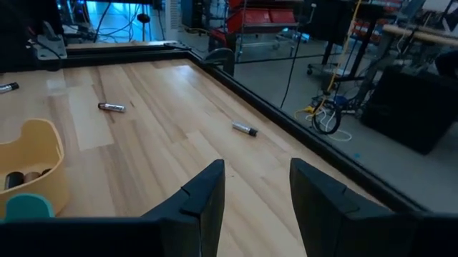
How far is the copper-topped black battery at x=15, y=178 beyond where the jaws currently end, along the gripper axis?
roughly 0.102 m
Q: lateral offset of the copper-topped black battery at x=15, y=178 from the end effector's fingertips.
0.224 m left
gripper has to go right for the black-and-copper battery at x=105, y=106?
no
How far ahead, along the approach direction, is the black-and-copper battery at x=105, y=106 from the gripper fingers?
roughly 0.272 m
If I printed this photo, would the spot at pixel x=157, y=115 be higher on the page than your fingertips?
yes
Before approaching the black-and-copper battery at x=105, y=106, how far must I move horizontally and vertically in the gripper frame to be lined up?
0.215 m left; 0.043 m down
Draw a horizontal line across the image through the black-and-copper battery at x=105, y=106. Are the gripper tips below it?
yes
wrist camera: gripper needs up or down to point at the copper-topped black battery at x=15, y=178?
down
